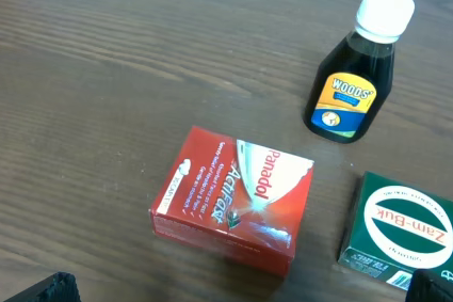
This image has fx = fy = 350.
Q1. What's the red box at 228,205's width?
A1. 8.3 cm

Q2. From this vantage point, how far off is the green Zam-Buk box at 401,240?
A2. 20.7 cm

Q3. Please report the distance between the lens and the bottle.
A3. 23.7 cm

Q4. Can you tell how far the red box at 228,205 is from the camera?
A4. 20.4 cm

